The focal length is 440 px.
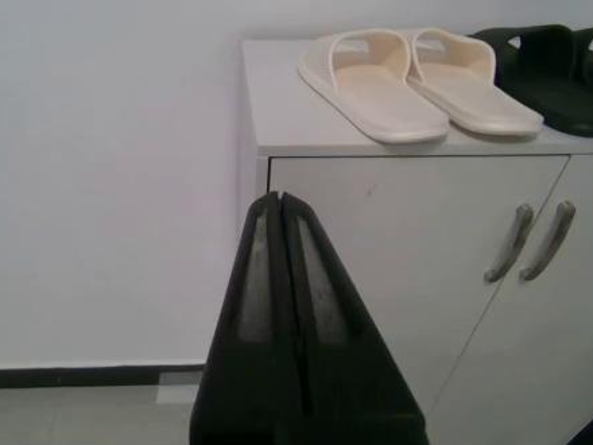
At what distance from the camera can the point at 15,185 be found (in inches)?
22.14

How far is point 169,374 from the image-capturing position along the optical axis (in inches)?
34.25

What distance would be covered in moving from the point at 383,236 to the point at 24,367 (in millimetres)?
786

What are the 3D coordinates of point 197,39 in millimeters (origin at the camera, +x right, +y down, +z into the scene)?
(-118, -215, 504)

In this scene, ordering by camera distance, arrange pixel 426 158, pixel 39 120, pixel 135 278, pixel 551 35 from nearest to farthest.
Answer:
pixel 426 158, pixel 551 35, pixel 39 120, pixel 135 278

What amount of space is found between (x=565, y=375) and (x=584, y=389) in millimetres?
55

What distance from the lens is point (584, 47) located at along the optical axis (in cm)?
42.5

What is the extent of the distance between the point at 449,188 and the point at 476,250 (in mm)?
82

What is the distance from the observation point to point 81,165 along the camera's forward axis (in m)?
0.565

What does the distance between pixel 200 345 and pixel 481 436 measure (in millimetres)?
492

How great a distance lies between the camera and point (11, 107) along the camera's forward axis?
1.643 feet

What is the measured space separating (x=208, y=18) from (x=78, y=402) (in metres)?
0.764

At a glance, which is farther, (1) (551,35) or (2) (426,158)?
(1) (551,35)

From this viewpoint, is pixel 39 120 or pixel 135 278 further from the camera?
pixel 135 278

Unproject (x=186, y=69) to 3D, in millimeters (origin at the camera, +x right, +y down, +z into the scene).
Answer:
(-136, -187, 520)

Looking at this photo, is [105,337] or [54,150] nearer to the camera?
[54,150]

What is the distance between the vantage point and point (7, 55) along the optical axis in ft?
1.535

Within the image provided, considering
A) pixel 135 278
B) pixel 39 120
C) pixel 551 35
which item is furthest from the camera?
pixel 135 278

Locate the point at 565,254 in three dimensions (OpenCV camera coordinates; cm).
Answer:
(24.4, 2.9, 43.2)

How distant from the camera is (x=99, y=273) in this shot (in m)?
0.681

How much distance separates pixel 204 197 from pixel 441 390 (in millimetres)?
404

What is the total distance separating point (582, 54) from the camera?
1.394 feet

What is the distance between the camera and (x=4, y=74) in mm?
478
